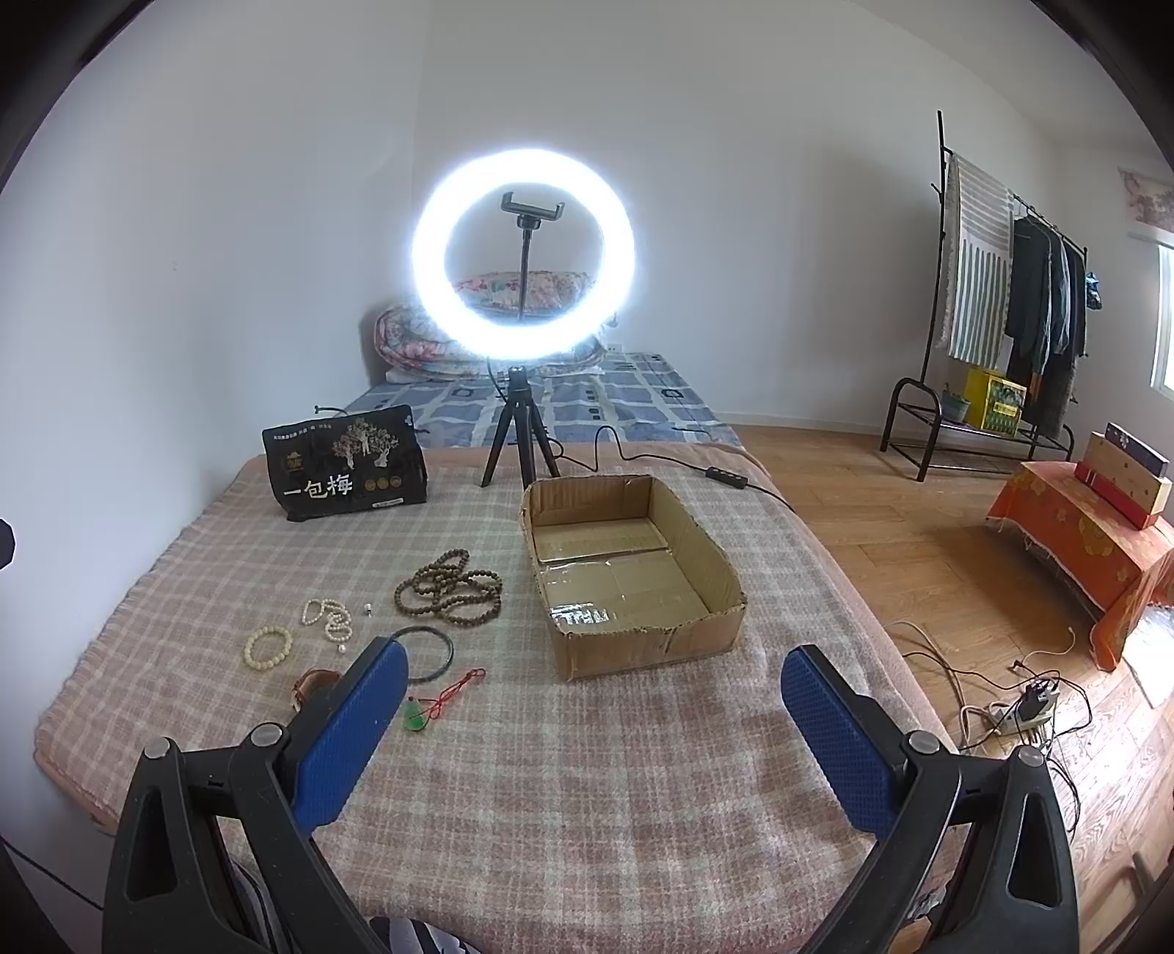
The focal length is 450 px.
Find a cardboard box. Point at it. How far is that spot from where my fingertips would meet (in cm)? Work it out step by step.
Where the fingertips would meet: pixel (594, 634), depth ≈ 12.9 cm
Cardboard box: pixel (637, 588), depth ≈ 46.7 cm
Ahead = object depth - fingertip depth = 46.7 - 12.9 = 33.8 cm
Right of the fingertips ≈ 4.8 cm
Down from the fingertips ≈ 4.5 cm
Distance = sqrt(ahead^2 + right^2 + down^2) = sqrt(33.8^2 + 4.8^2 + 4.5^2) = 34.4 cm
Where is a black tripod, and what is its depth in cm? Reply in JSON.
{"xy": [519, 409], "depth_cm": 58.1}
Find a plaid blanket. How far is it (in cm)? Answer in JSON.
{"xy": [654, 809], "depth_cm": 26.2}
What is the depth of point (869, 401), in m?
1.92
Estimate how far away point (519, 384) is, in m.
0.57
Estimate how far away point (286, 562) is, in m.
0.48
